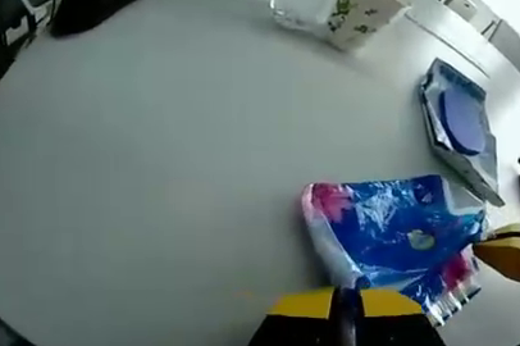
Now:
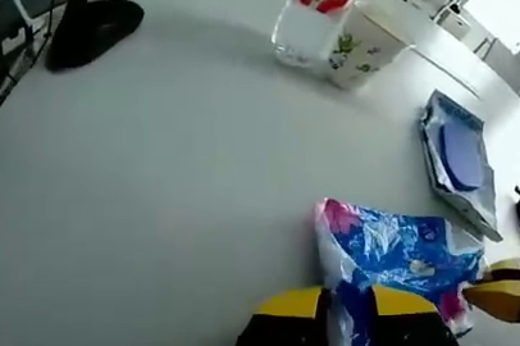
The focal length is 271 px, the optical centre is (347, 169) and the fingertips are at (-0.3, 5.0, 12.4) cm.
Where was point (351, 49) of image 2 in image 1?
[349, 10]
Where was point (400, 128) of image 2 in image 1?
[399, 93]
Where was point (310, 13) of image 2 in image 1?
out of view
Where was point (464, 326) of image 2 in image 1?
[472, 287]
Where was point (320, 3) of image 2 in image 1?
out of view
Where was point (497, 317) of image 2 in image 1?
[507, 275]
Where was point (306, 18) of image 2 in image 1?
out of view
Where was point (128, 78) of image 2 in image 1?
[130, 39]
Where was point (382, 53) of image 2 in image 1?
[379, 14]
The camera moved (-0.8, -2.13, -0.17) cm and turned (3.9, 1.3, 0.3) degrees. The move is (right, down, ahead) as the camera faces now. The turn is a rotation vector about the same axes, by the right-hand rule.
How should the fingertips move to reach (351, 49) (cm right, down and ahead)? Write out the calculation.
Match in image 1: (349, 10)
Lens distortion: too large to triangulate
Depth ~ 23.7 cm
Right of the camera ~ 0.4 cm
Down from the camera ~ -11.3 cm
Offset = (right, down, depth) - fingertips = (0.4, -11.3, 23.7) - (-0.3, 5.0, 12.4) = (0.7, -16.3, 11.3) cm
Would the fingertips close on that exact spot? no
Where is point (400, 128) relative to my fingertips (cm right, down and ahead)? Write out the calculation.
Match in image 1: (399, 93)
Lens distortion: too large to triangulate
Depth ~ 28.8 cm
Right of the camera = (x - centre x) * depth / focal length = (400 - 347) * 28.8 / 271 = 5.6 cm
Down from the camera = (y - centre y) * depth / focal length = (128 - 169) * 28.8 / 271 = -4.4 cm
Offset = (right, down, depth) - fingertips = (5.6, -4.4, 28.8) - (-0.3, 5.0, 12.4) = (5.9, -9.4, 16.4) cm
Would the fingertips close on that exact spot? no
